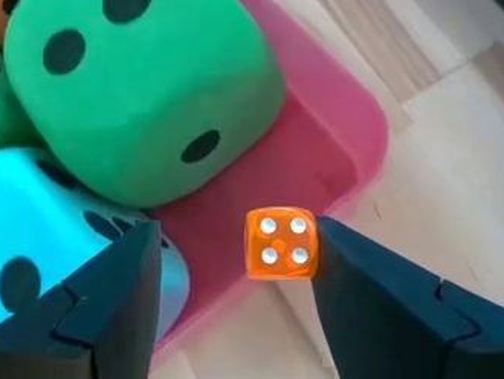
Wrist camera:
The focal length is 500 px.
### Gripper fingertips — closer to the green die at (144,72) or the orange die at (280,233)?
[1] the orange die [2] the green die
1

### Looking at this photo, what's the depth of the pink tray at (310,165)?
[1] 21.2 centimeters [2] 40.2 centimeters
1

### Relative to the hand, does the pink tray fall on the left or right?
[1] right [2] left
1

